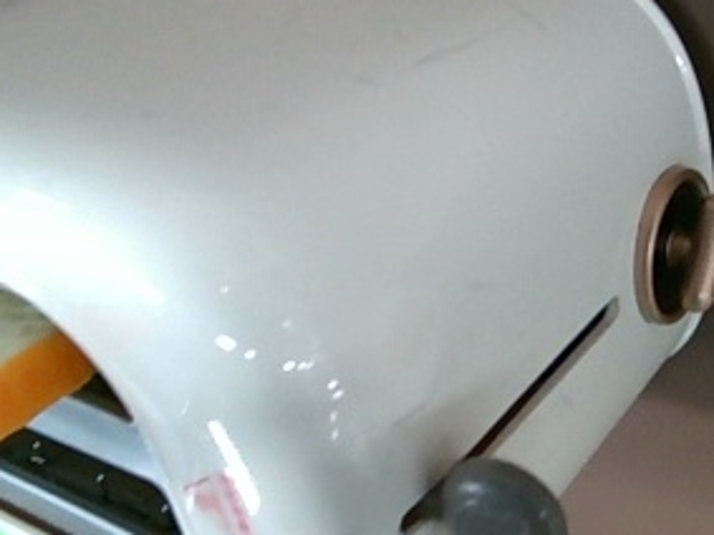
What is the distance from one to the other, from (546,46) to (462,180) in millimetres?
48

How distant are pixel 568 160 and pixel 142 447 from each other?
107mm

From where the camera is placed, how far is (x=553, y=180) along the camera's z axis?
0.199 m

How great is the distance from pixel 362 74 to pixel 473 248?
1.71 inches

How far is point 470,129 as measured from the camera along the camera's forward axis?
0.193 metres

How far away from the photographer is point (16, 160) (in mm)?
192

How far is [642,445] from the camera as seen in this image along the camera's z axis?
0.337 metres

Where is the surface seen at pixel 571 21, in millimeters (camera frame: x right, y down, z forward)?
(49, -57, 221)

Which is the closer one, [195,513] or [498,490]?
[498,490]

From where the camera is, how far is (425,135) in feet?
0.618

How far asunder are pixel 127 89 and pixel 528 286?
91 mm

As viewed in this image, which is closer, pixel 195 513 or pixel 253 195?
pixel 253 195

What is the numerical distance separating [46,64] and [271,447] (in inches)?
4.57

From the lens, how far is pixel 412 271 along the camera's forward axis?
0.173 metres

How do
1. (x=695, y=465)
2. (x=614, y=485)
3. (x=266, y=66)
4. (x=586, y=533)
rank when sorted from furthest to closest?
1. (x=586, y=533)
2. (x=614, y=485)
3. (x=695, y=465)
4. (x=266, y=66)

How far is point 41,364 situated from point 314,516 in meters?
0.068

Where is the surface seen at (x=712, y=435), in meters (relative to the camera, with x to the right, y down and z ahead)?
(0.120, 0.057, 0.313)

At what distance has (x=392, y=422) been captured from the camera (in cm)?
16.8

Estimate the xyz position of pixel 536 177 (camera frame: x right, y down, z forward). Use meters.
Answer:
(0.037, -0.018, 0.196)

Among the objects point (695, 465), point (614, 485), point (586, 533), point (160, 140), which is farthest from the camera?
point (586, 533)

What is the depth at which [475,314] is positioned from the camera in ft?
0.593

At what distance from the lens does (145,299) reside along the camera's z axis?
168 millimetres
